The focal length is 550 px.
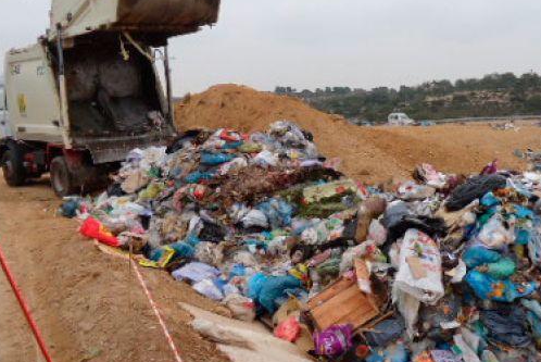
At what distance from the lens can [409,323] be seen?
14.1 feet

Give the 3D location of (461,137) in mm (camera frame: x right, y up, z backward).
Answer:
(5821, 1327, -16434)

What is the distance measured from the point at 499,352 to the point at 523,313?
0.38 meters

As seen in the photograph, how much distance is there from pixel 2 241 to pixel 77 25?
11.7 feet

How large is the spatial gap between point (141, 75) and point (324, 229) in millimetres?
5387

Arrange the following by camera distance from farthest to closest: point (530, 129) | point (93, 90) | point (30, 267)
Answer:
1. point (530, 129)
2. point (93, 90)
3. point (30, 267)

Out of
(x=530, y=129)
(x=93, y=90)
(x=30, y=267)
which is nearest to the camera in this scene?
(x=30, y=267)

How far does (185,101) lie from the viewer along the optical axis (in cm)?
1485

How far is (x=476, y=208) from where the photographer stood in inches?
201

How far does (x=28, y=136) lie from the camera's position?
1032cm

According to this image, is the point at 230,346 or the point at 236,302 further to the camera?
the point at 236,302

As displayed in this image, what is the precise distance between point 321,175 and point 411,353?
350 cm

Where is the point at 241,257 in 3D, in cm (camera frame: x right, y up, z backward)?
(-31, -82, -603)

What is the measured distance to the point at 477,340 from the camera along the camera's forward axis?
13.7ft

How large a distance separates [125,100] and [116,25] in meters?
1.92

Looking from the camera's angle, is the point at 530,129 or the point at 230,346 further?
the point at 530,129

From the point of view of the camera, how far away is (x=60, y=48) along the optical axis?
28.5 feet

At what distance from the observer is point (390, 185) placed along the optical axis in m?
8.48

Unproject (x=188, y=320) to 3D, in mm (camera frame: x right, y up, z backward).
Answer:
(-595, -1014, -4107)

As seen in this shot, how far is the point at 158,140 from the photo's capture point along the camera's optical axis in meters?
9.42

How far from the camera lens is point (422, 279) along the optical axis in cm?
430

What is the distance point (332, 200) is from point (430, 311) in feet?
8.40

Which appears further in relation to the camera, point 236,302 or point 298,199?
point 298,199
